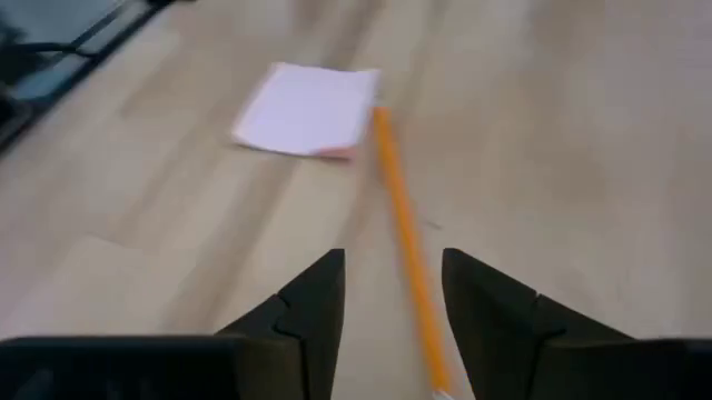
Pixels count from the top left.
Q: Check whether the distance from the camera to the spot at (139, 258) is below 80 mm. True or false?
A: false
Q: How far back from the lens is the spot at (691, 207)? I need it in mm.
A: around 174 mm
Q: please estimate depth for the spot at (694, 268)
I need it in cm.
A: around 15.7 cm
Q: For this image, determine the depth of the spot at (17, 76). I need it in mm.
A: around 240 mm
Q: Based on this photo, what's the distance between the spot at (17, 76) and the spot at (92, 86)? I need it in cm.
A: around 4.1 cm
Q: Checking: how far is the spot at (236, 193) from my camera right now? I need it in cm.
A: around 19.6 cm
